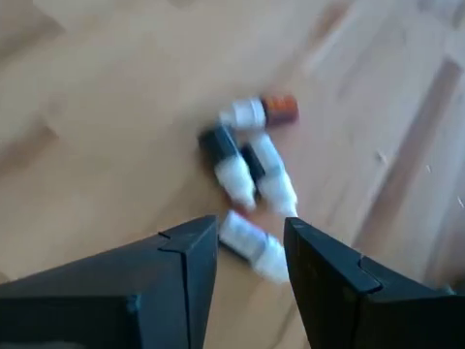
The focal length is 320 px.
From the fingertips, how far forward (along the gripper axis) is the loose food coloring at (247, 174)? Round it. about 2 in
